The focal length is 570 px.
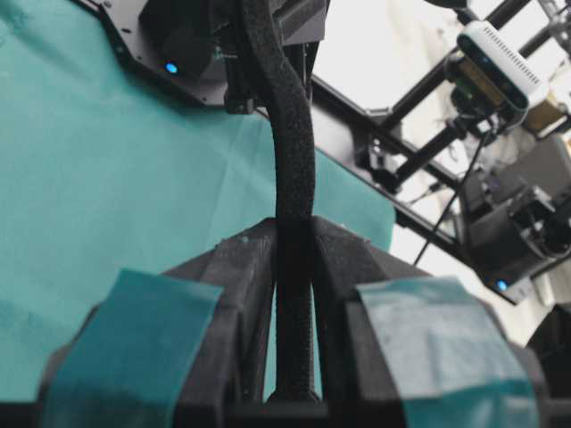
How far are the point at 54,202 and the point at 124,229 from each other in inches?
2.18

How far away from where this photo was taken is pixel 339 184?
2.267 feet

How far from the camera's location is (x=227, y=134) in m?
0.612

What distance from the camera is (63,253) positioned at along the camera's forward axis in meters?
0.398

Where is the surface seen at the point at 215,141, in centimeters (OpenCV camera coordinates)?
(-6.4, -7.1, 59.0)

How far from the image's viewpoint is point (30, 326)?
351 mm

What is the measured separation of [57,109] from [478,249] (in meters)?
0.586

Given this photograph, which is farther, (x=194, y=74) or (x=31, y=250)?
(x=194, y=74)

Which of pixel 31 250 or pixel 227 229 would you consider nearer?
pixel 31 250

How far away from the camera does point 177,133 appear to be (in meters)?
0.560

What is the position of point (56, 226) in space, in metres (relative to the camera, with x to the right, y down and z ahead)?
(-0.159, 0.012, 0.408)

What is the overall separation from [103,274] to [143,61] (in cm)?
25.2

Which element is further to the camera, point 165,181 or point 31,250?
point 165,181

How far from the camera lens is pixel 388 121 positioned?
869 millimetres

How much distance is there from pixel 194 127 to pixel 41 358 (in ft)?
0.990

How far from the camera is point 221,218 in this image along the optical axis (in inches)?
20.53

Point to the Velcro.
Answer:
(294, 160)

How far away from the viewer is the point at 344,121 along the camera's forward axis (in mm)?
830
